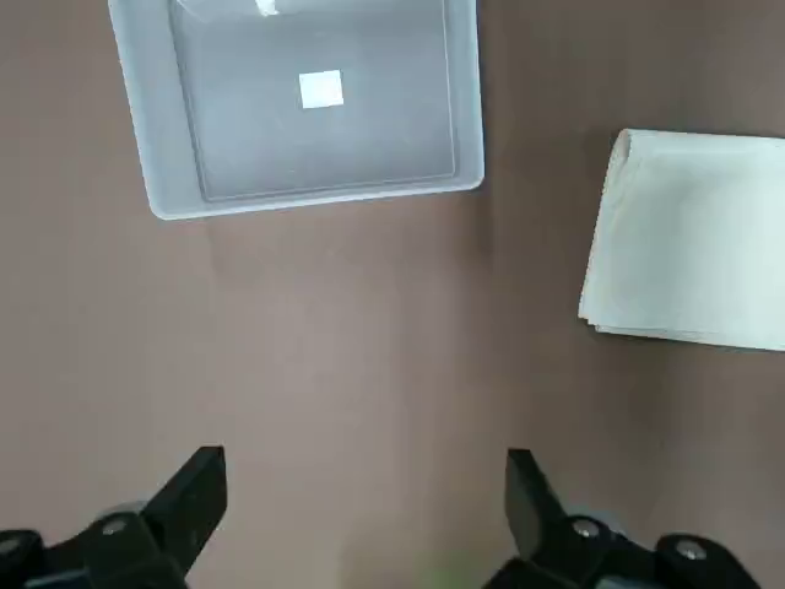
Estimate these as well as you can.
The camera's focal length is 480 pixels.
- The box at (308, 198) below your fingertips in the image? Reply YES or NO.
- NO
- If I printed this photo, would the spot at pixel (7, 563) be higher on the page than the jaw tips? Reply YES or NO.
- NO
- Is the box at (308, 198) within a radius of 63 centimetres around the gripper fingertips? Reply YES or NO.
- YES
